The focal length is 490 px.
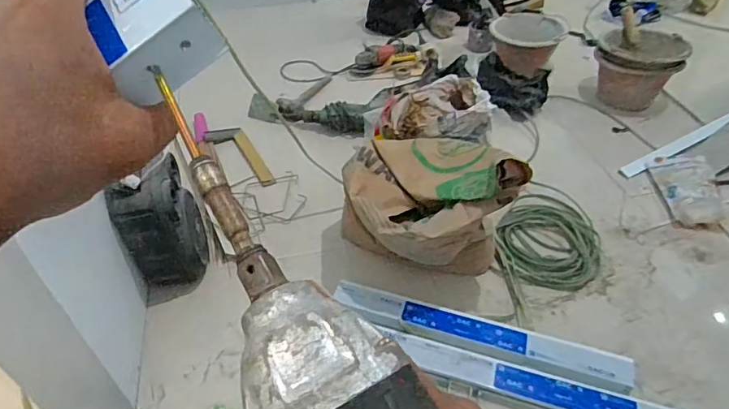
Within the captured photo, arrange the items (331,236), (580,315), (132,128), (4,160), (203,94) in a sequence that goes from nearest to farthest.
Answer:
(4,160) < (132,128) < (580,315) < (331,236) < (203,94)

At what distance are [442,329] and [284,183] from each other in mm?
605

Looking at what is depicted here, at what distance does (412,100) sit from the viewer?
1.178 m

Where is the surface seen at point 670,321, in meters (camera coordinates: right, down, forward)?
(0.644, 0.248, 1.084)

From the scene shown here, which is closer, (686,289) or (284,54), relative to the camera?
(686,289)

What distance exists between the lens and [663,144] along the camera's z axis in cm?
148.6

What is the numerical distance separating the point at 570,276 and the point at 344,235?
0.523 m

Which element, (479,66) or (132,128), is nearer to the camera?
(132,128)

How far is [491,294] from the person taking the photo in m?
1.100

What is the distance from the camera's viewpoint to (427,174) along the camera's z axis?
41.28 inches

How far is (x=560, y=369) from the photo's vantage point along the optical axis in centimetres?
94.8

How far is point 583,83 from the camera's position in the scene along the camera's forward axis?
174.8 cm

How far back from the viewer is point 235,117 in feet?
5.266

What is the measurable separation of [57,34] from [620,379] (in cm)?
103.2

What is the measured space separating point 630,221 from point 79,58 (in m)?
1.339

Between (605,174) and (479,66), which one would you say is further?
(479,66)

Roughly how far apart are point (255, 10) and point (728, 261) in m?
1.897

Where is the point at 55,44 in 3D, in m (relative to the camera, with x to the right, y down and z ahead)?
(-0.131, -0.068, 0.200)

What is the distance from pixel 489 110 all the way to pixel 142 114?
1155mm

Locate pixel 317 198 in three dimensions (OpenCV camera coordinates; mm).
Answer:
(-127, -17, 1293)

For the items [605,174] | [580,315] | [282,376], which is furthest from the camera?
[605,174]

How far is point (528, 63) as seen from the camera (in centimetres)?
160.6

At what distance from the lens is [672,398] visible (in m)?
0.946
